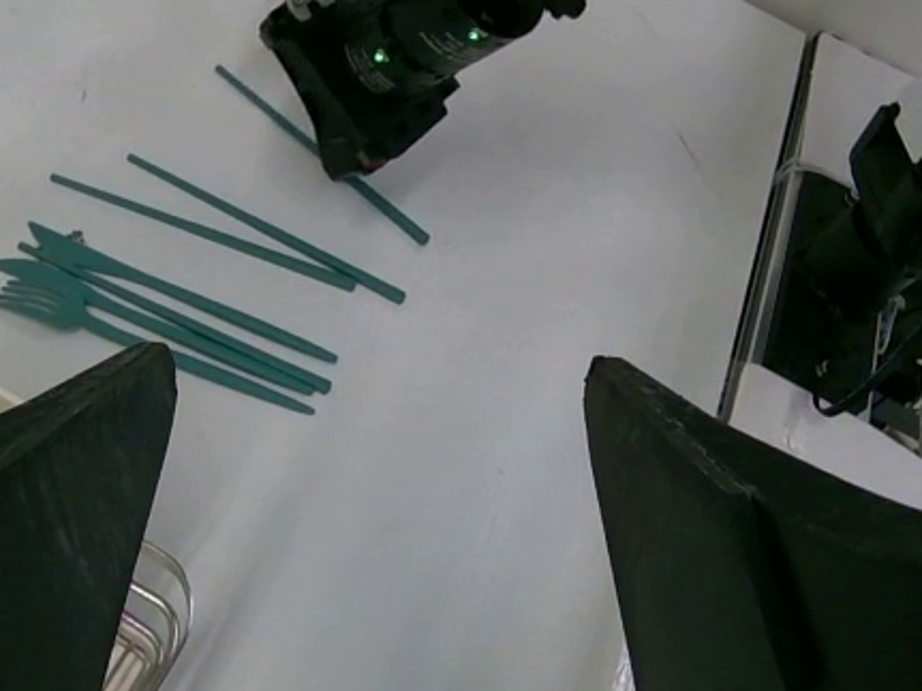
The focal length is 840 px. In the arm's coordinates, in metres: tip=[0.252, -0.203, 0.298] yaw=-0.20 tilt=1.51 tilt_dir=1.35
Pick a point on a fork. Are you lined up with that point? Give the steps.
Fork: pixel (35, 304)
Going straight down, the gripper lands at: (253, 673)
Offset right in the picture ~ -0.134 m
Offset up in the picture ~ 0.170 m
Picture right, in the arm's axes = (cos(yaw), sin(yaw)) = (cos(-0.20), sin(-0.20)) = (0.980, -0.199)
Picture up, in the arm's axes = (-sin(yaw), cos(yaw)) = (0.199, 0.980)
Move = offset right * picture right + offset up * picture up = -0.134 * (0.980, -0.199) + 0.170 * (0.199, 0.980) = (-0.097, 0.193) m
New position = tip + move = (0.252, -0.203) + (-0.097, 0.193) = (0.155, -0.010) m
Length of the move = sqrt((-0.097)**2 + 0.193**2) = 0.216 m
Lined up (within 0.02 m)? 0.216 >= 0.02, so no
